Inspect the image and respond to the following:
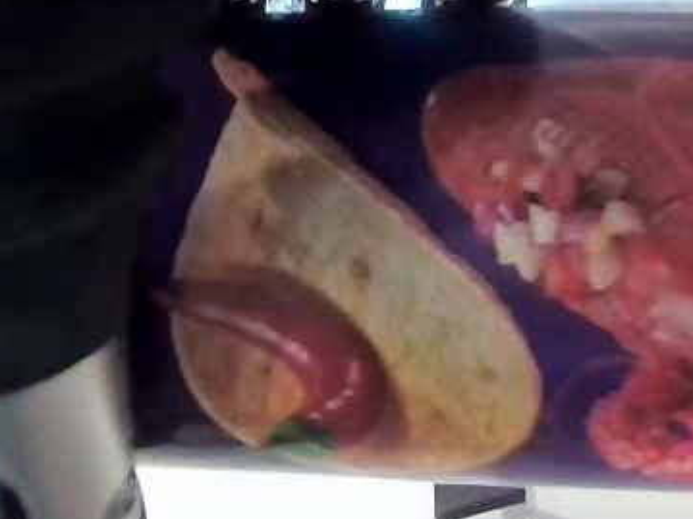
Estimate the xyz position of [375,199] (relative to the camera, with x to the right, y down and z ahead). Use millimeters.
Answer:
(4, -8, 78)

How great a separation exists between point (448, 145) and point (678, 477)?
0.06m

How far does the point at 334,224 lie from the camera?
0.256ft

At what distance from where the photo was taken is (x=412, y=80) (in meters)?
0.08

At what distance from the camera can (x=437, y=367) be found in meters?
0.08

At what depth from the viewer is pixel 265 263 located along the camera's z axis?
0.257 ft

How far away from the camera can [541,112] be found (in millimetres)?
79

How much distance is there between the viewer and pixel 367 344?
8.2 cm

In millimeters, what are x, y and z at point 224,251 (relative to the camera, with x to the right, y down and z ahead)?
(-16, -1, 78)

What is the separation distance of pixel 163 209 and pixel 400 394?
41mm

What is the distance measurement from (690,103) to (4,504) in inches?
3.89

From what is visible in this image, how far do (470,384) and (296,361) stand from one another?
0.078 ft

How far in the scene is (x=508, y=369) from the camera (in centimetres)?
8.4

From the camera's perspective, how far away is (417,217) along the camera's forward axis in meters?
0.08

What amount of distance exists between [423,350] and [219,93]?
1.74 inches

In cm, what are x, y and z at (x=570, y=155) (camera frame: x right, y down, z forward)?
(2.8, -1.3, 8.0)

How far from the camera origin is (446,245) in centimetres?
8.0

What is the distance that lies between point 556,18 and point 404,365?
0.165 feet
